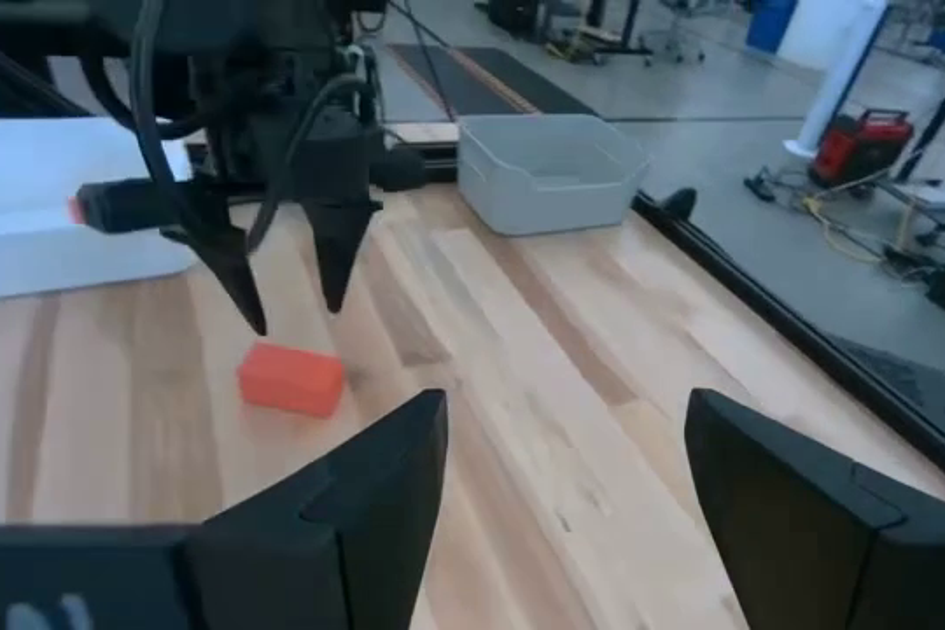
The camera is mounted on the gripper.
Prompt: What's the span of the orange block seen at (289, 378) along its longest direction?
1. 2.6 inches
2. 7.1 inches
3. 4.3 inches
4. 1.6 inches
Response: 1

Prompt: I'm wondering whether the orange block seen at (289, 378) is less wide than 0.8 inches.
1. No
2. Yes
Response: 1

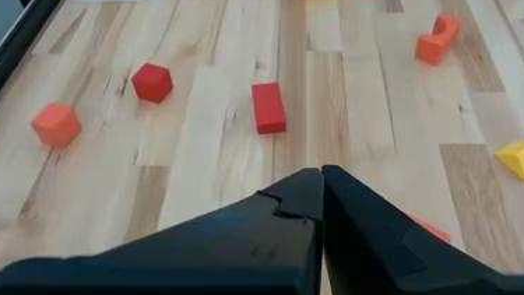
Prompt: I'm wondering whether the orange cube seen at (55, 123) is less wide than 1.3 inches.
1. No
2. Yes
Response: 1

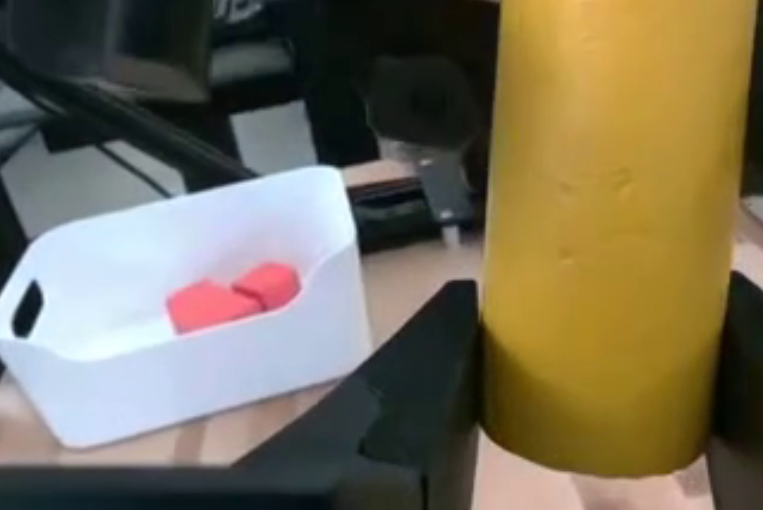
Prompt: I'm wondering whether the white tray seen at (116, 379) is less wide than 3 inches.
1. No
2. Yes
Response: 1

